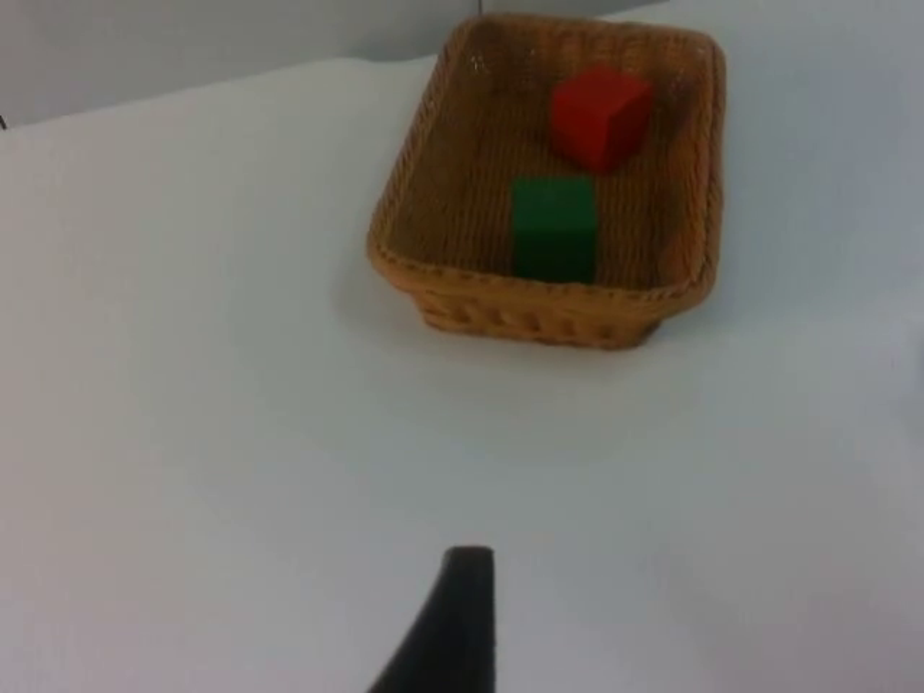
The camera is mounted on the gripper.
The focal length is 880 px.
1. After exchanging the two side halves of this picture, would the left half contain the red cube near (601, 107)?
yes
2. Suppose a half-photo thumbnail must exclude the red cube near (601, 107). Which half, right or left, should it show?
left
